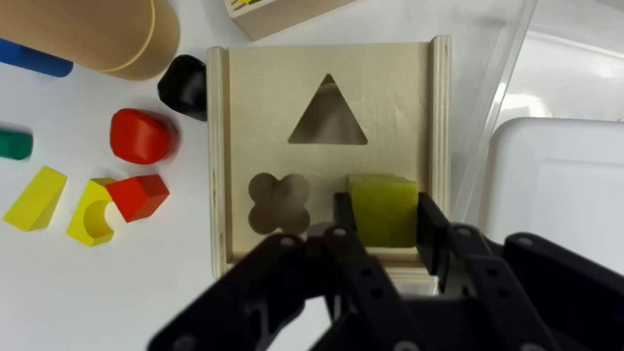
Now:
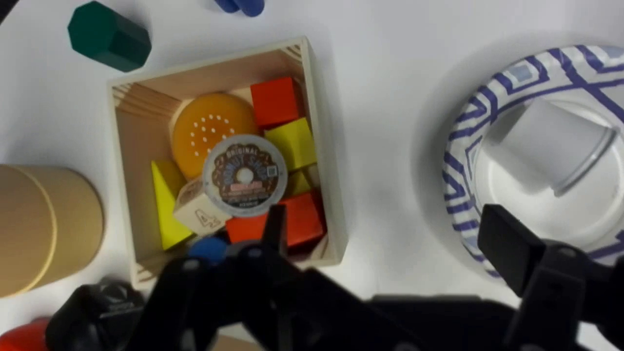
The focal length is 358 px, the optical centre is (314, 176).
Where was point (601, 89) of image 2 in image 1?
out of view
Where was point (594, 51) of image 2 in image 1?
out of view
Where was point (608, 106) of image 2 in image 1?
out of view
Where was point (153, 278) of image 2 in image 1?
[243, 5]
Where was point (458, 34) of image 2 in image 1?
out of view
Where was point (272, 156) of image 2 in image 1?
out of view
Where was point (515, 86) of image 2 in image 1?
out of view
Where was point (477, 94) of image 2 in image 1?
out of view
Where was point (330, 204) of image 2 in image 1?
out of view
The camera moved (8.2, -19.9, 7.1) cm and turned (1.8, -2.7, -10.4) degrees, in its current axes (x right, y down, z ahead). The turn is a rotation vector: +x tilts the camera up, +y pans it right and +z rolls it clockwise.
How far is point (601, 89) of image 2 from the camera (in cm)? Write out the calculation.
In image 1: out of view, so can't triangulate
Estimated depth ~ 21.8 cm
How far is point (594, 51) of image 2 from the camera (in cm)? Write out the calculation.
In image 1: out of view, so can't triangulate
Estimated depth ~ 20.3 cm
